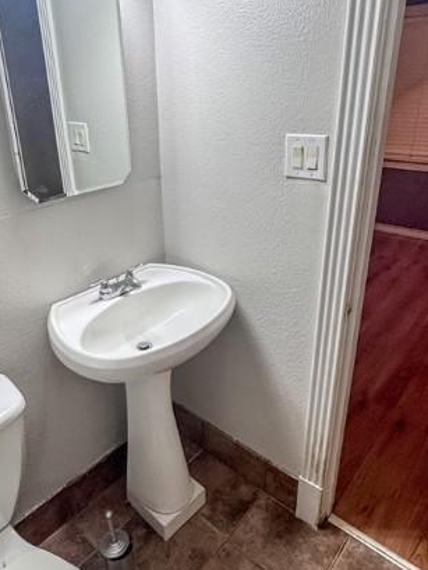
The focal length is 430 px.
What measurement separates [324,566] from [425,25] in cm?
381

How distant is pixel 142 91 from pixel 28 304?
0.77 metres

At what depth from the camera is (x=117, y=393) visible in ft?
5.24

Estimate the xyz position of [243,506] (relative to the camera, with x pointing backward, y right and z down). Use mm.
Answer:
(-1601, 96, 779)

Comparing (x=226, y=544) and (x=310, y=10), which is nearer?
(x=310, y=10)

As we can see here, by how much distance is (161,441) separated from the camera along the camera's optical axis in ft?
4.63

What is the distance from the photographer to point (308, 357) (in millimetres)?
1321

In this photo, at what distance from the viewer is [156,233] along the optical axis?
155 centimetres

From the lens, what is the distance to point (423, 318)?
8.96 ft

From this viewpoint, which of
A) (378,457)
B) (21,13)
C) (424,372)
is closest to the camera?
(21,13)

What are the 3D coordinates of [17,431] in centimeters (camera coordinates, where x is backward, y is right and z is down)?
(-105, -49, 35)

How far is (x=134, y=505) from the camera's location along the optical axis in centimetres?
157

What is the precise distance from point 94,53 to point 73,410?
44.7 inches

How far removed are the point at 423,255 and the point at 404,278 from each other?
0.53 metres

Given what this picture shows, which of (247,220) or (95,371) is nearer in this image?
(95,371)

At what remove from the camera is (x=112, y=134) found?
50.1 inches

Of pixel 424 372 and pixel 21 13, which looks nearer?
pixel 21 13

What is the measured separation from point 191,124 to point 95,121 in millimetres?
301

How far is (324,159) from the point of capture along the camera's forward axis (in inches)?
42.4

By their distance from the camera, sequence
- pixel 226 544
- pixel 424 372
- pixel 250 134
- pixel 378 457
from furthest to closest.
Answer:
1. pixel 424 372
2. pixel 378 457
3. pixel 226 544
4. pixel 250 134

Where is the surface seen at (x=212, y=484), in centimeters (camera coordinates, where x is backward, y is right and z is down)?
(-168, -1, 74)

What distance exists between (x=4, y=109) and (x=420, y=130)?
12.0 ft

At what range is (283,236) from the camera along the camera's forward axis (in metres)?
1.24
